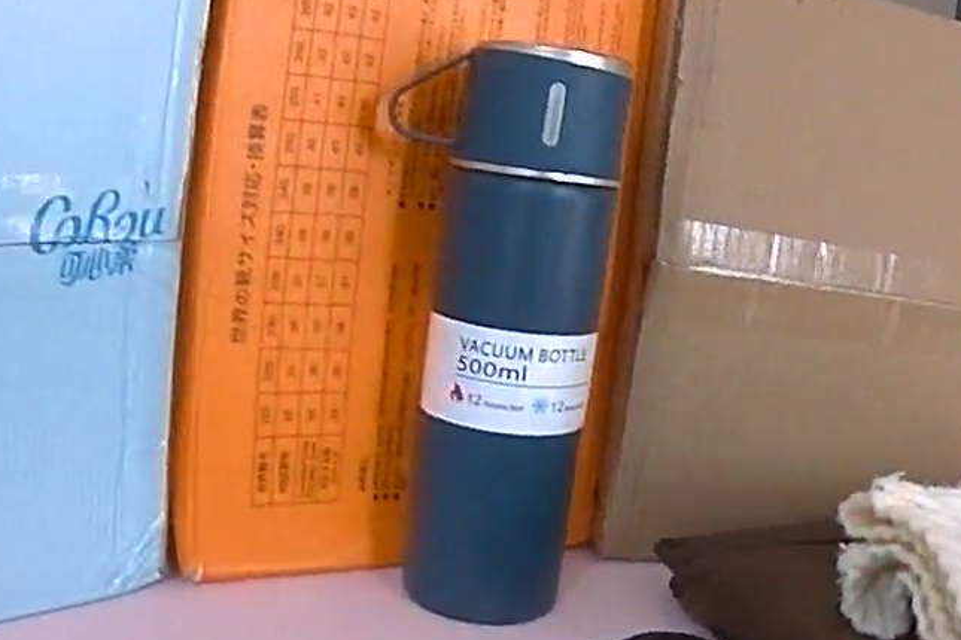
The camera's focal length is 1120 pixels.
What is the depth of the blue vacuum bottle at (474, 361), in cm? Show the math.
Physical size: about 22.3 cm
Endpoints: (440, 613), (517, 44)
Apparent size = sqrt((517 - 440)^2 + (613 - 44)^2) = 574 px
Distance = focal length * physical size / apparent size = 1120 * 22.3 / 574 = 43.5 cm
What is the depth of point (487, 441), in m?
0.422
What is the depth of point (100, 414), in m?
0.379
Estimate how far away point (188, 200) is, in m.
0.386
